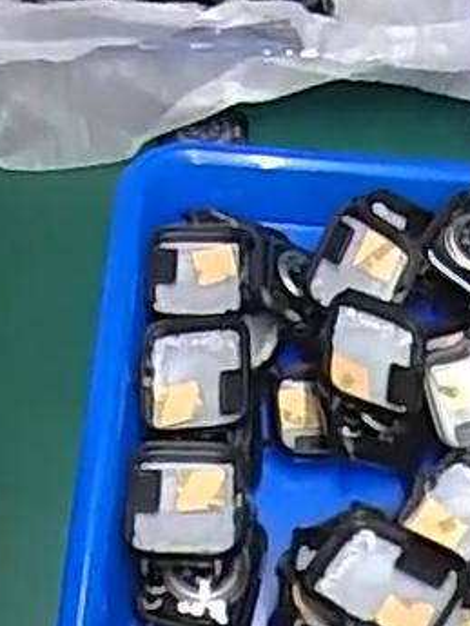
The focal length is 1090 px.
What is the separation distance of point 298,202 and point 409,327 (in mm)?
83

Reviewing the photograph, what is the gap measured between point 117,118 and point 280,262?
0.11 meters

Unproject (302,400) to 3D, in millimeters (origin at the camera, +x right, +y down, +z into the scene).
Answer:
(24, 31, 387)

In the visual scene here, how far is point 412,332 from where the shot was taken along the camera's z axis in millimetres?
380

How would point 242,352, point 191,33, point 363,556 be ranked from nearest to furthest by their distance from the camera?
1. point 363,556
2. point 242,352
3. point 191,33

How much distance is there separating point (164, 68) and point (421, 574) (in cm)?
24.1

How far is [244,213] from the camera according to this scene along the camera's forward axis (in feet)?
1.44

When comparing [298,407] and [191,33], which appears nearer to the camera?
[298,407]

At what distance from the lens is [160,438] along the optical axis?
35.9 centimetres

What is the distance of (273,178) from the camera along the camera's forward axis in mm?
435

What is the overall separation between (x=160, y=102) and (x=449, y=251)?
0.464 feet

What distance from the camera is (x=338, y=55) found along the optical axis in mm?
456

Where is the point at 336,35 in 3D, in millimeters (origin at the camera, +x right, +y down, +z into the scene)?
(43, -116, 454)

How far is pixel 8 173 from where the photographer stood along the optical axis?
1.503 feet

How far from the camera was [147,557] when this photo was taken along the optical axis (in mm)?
332

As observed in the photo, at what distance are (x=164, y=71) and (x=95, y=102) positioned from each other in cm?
3.2

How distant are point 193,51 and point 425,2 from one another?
0.11m

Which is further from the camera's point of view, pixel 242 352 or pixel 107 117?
pixel 107 117

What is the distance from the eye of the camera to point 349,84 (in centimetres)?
47.5

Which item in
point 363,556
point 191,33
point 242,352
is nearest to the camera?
point 363,556

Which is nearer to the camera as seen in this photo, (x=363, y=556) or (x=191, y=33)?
(x=363, y=556)

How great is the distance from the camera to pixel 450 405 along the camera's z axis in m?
0.38

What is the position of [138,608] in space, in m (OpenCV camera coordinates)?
(-0.029, 0.090, 0.335)
